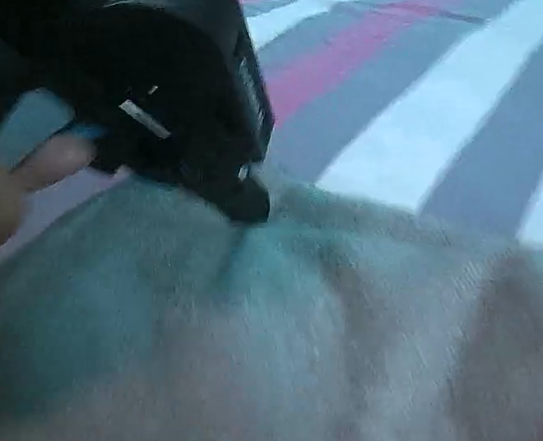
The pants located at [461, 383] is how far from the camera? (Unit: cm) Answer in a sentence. The pants located at [461, 383] lies at roughly 14.6 centimetres from the camera.
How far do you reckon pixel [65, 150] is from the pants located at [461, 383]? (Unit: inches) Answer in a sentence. The actual distance between pixel [65, 150] and the pants located at [461, 383] is close to 4.8 inches.
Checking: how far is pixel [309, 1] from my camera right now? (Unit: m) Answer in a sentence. Pixel [309, 1] appears at a camera distance of 0.518 metres.
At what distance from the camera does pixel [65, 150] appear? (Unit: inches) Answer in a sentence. Along the camera's viewing axis, pixel [65, 150] is 6.4 inches out.
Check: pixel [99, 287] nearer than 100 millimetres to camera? No
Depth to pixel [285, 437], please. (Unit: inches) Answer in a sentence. The depth of pixel [285, 437] is 5.5 inches.
